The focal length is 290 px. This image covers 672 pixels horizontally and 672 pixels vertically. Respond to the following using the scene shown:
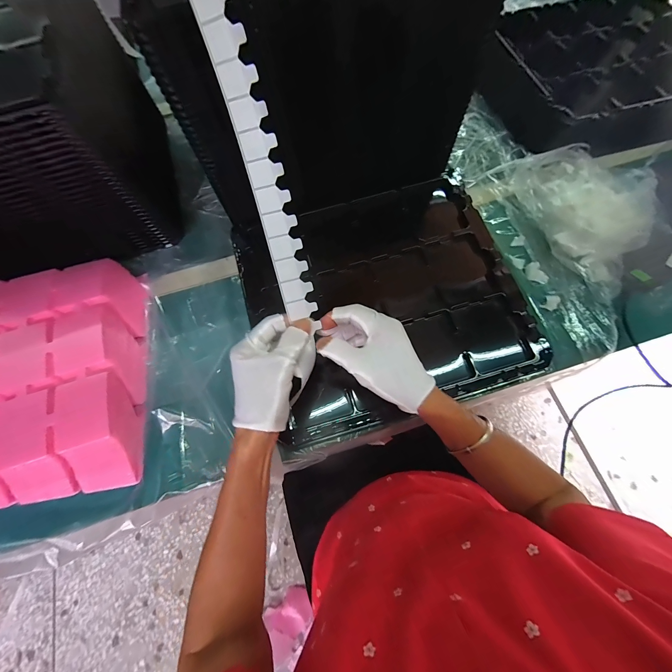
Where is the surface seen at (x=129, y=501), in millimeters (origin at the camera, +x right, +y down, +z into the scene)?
(-273, 218, 386)

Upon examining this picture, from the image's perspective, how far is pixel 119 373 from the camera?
41.7cm

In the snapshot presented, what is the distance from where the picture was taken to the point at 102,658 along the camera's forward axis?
0.89m

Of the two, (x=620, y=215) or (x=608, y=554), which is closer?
(x=608, y=554)

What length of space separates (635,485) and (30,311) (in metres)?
1.75

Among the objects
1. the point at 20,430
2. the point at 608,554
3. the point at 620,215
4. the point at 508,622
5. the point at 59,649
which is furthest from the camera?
the point at 59,649

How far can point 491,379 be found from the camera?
37.4cm

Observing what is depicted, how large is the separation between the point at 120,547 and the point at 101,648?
0.26m

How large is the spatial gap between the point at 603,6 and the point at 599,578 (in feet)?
3.00

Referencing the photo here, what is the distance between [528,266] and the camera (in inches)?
18.48

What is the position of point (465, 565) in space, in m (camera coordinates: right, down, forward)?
(0.107, 0.191, 0.243)

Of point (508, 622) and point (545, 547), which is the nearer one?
point (508, 622)

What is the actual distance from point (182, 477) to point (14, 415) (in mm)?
241

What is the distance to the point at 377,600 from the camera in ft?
0.81

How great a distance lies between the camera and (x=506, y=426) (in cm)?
111.1

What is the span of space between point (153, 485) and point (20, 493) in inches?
6.71

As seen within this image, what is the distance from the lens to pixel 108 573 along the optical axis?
3.174ft

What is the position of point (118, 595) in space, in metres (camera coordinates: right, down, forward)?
(-0.700, 0.833, 0.941)

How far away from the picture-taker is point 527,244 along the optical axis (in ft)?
1.56

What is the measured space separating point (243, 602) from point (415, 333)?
429 mm

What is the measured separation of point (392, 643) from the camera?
0.21 m

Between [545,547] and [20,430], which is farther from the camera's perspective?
[20,430]

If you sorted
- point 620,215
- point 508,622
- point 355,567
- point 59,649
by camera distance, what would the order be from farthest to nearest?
point 59,649 → point 620,215 → point 355,567 → point 508,622
